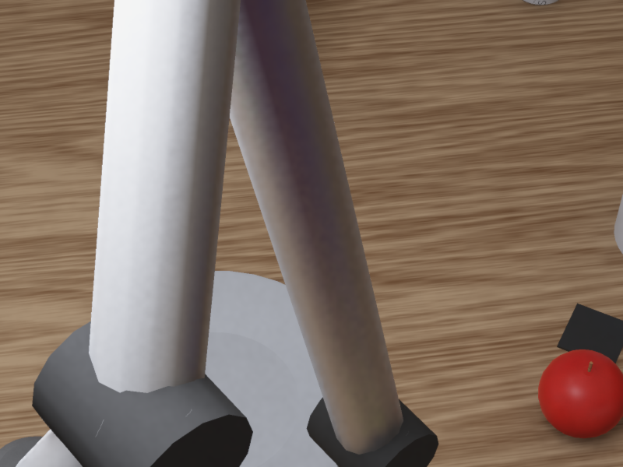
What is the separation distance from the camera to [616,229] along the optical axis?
4.160 ft

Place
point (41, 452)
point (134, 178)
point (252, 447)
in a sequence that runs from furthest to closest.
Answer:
point (252, 447) > point (41, 452) > point (134, 178)

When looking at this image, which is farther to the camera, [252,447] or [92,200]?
[92,200]

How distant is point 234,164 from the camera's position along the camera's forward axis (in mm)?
1324

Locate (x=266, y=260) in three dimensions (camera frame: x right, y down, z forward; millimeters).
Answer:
(-38, 23, 1254)

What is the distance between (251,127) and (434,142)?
0.750 m

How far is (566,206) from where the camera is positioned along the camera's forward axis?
1.296m

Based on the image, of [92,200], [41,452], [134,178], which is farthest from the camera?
[92,200]

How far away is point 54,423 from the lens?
0.535 meters

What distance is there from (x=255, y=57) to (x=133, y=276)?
109 millimetres

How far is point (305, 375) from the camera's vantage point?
46.10 inches

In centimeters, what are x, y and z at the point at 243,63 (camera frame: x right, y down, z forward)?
(-2.6, -6.6, 56.9)

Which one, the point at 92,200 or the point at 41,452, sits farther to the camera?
the point at 92,200

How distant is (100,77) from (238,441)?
0.903 m

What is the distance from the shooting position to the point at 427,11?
145.7 cm

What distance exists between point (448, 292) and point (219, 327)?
194 millimetres

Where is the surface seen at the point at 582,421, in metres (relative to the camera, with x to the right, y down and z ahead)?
(0.203, 0.141, 1.105)

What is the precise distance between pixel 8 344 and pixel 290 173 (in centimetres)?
62.2

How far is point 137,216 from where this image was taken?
501mm

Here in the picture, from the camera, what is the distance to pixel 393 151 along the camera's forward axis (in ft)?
4.384

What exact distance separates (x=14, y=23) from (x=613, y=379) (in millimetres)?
690

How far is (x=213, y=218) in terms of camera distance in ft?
1.687

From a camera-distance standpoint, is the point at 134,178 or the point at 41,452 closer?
the point at 134,178
